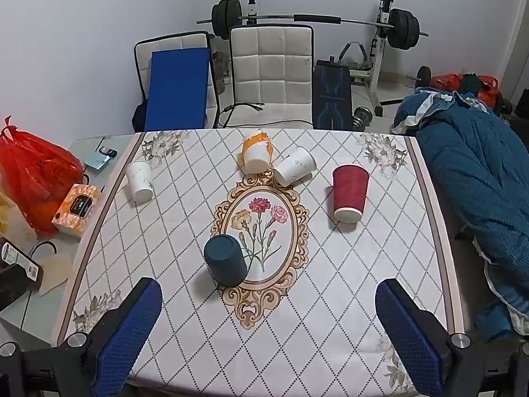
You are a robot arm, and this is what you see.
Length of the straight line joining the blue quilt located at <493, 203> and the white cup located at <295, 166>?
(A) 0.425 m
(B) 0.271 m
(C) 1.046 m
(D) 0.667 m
C
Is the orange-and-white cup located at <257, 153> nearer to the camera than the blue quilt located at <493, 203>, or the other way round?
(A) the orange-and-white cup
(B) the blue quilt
A
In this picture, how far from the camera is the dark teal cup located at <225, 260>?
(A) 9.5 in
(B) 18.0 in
B
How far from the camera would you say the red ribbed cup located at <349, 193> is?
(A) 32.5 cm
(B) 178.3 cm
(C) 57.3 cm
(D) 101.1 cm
C
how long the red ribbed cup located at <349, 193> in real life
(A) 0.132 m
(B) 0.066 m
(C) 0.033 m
A
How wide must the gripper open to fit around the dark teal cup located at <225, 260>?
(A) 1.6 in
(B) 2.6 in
B
